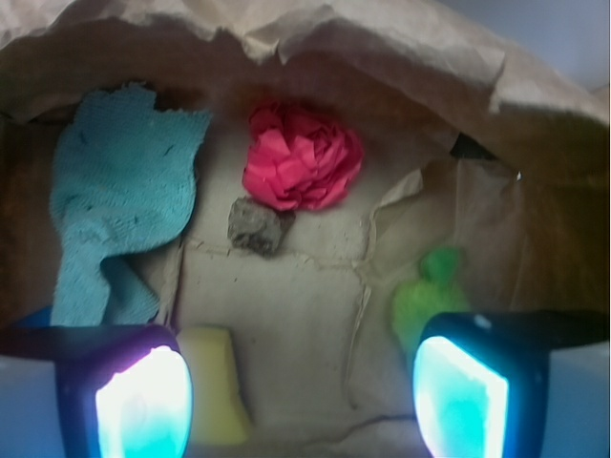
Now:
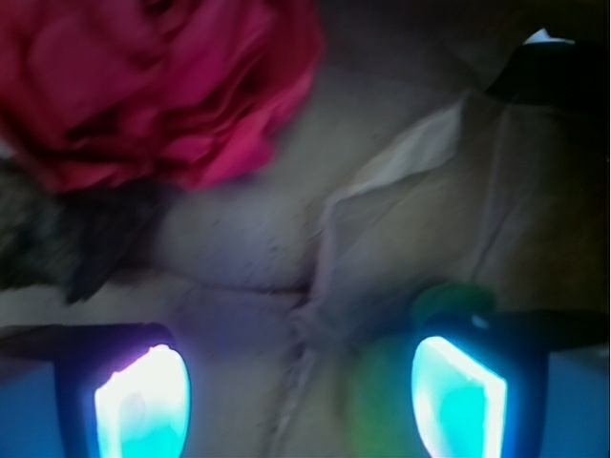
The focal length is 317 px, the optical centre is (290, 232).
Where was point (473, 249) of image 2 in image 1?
[451, 233]
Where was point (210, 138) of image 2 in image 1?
[324, 189]
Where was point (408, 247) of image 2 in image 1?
[415, 234]
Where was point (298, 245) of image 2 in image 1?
[358, 236]
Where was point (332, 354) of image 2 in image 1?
[380, 293]
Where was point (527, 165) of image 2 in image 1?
[475, 188]
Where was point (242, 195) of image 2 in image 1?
[330, 213]
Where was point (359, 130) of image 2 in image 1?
[385, 179]
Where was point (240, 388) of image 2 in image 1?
[332, 312]
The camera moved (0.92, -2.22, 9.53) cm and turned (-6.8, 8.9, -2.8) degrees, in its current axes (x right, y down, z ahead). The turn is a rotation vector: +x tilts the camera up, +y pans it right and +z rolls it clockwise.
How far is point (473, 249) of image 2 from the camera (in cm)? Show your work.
Same point in image 1: (451, 233)
Lens distortion: small
With the camera's turn undone = (451, 233) rotated by (6.8, -8.9, 2.8) degrees = (394, 203)
Parallax in x = 394 - 473 = -79 px
Pixels from centre = 394 - 290 = 104 px
Depth = (focal length × move right - pixels from centre × move ahead) / parallax = (317 × 0.92 - 104 × 9.53) / (-79) = (291.64 - 991.12) / (-79) = -699.48 / (-79) = 8.9 cm
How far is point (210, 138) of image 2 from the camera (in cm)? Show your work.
Same point in image 1: (324, 189)
Lens distortion: small
With the camera's turn undone = (324, 189) rotated by (6.8, -8.9, 2.8) degrees = (278, 151)
Parallax in x = 278 - 210 = 68 px
Pixels from centre = 278 - 290 = -12 px
Depth = (focal length × move right - pixels from centre × move ahead) / parallax = (317 × 0.92 - (-12) × 9.53) / 68 = (291.64 - (-114.36)) / 68 = 406 / 68 = 6.0 cm
